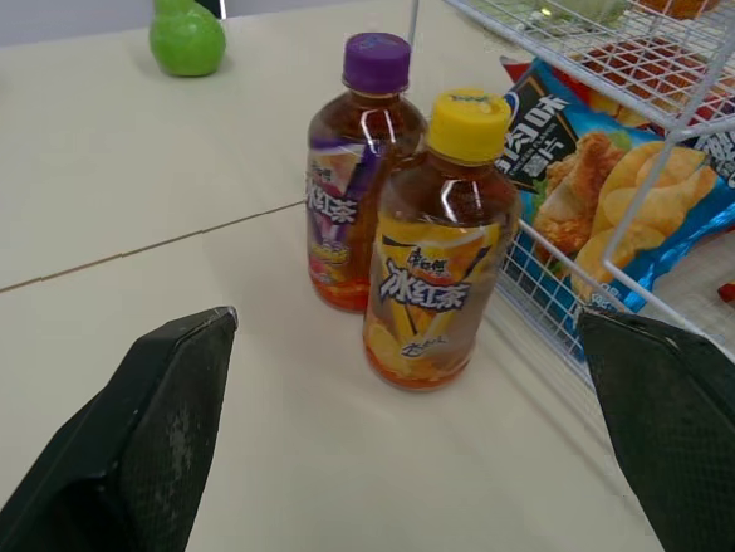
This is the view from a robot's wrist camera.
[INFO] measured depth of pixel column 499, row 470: 0.258 m
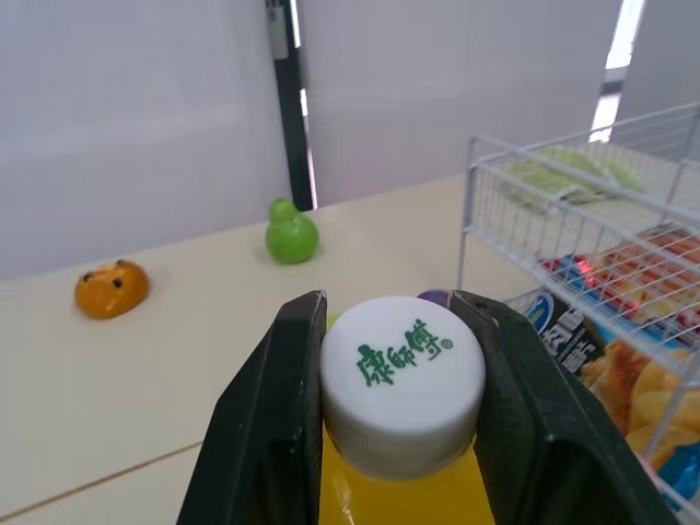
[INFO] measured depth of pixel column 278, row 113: 0.782 m
